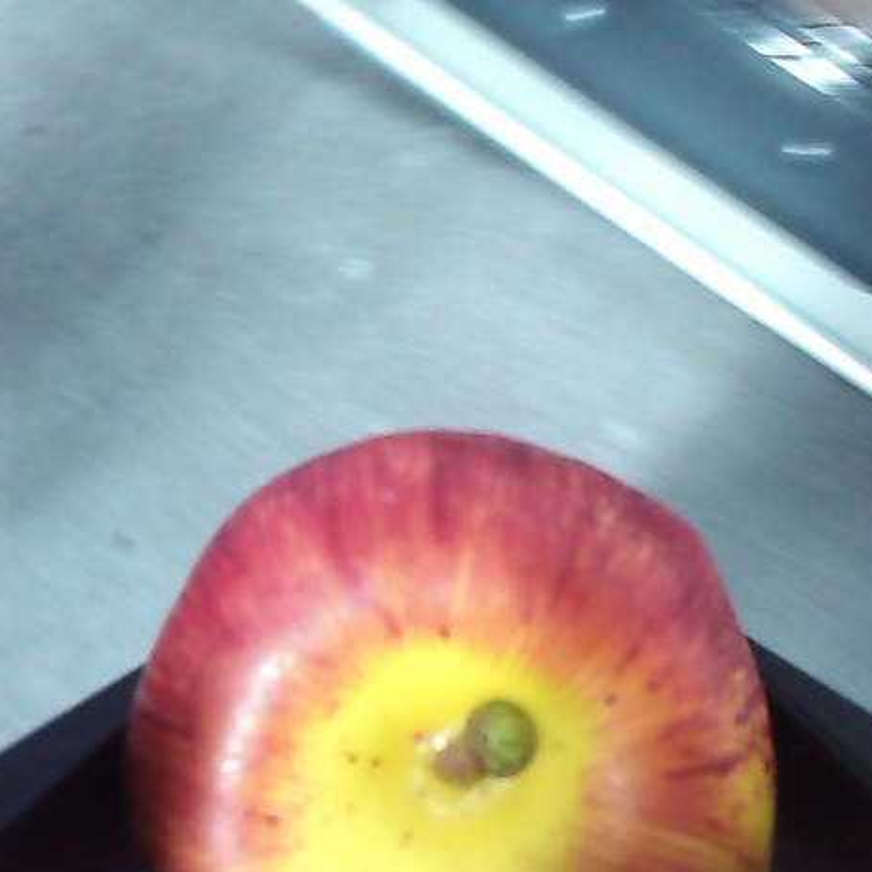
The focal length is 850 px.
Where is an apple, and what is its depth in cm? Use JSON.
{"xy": [454, 715], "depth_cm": 7.7}
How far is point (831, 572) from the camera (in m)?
0.302
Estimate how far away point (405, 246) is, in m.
0.334
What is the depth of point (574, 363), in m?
0.321
